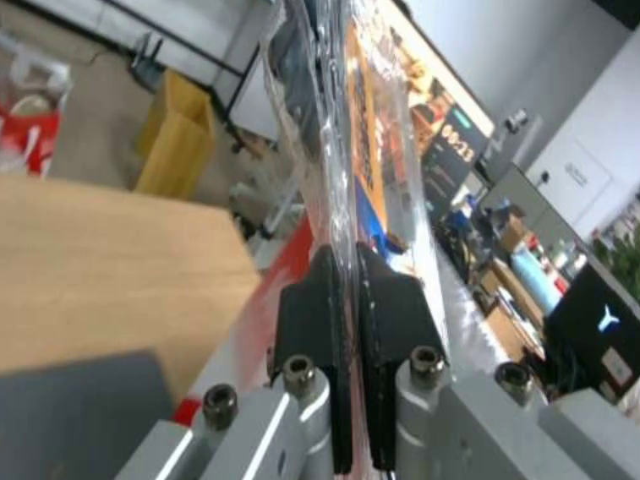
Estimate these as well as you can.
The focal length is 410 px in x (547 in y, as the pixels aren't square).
Q: When you look at this photo, can you tell me which of the two, the point at (478, 78) or the point at (133, 105), is positioned farther away from the camera that took it? Format: JSON
A: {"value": "point at (478, 78)"}
Q: When you look at this photo, can you tell me which of the two, the point at (73, 92) or the point at (397, 241), is positioned farther away from the camera that took it? Format: JSON
A: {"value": "point at (73, 92)"}
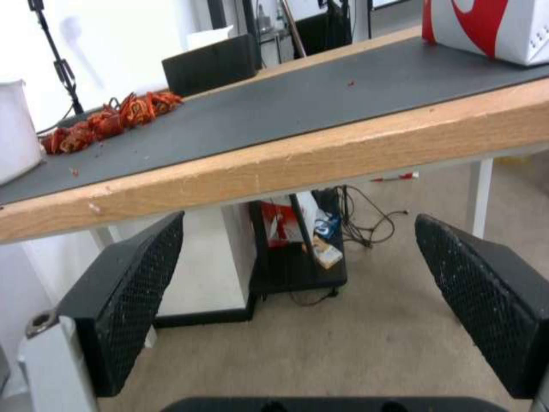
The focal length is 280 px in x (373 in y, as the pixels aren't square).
Q: When you look at this photo, can you tell me which of the two, the point at (205, 341) or the point at (425, 363), is positioned farther away from the camera that took it? Format: JSON
A: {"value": "point at (205, 341)"}
Q: When you look at this photo, can you tell me which of the two, the point at (259, 390) or the point at (198, 292), is positioned farther away from the camera that took it? Format: JSON
A: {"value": "point at (198, 292)"}
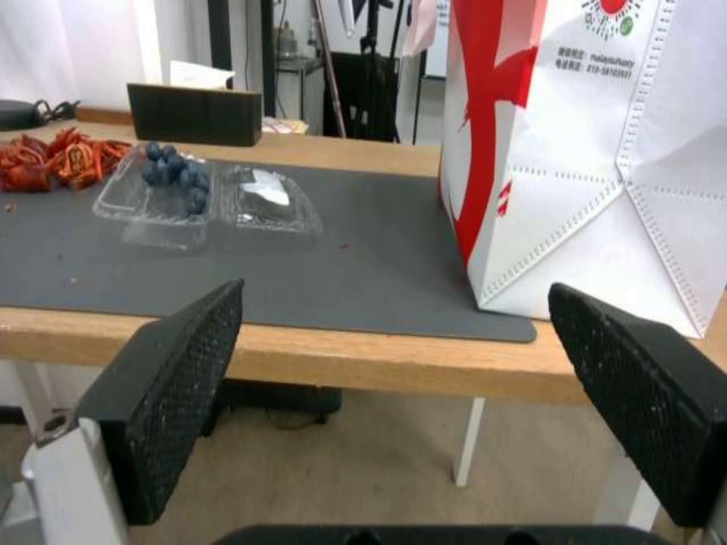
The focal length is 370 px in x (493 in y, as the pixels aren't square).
Q: When you look at this photo, can you tell me which of the two, the point at (468, 359) or the point at (164, 189), is positioned farther away from the camera that took it? Format: JSON
A: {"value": "point at (164, 189)"}
Q: When you look at this photo, can you tell me which of the two, the point at (587, 282) or the point at (509, 513), is positioned farther away from the camera that took it? Format: JSON
A: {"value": "point at (509, 513)"}
